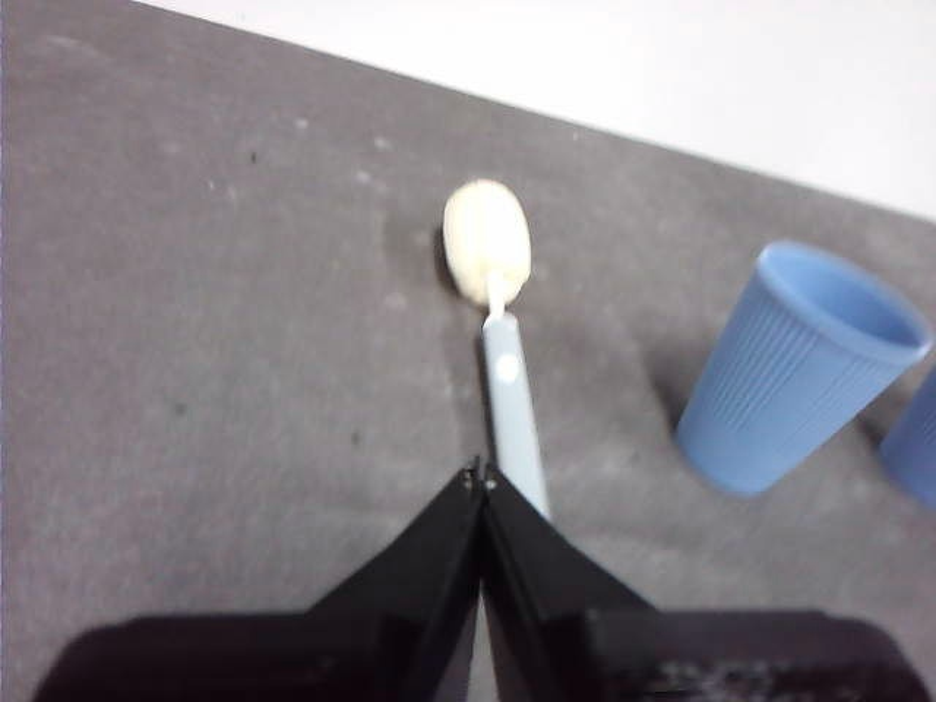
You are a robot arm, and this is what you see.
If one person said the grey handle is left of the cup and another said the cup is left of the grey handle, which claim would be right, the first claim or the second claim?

the first claim

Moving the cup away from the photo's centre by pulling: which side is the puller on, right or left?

right

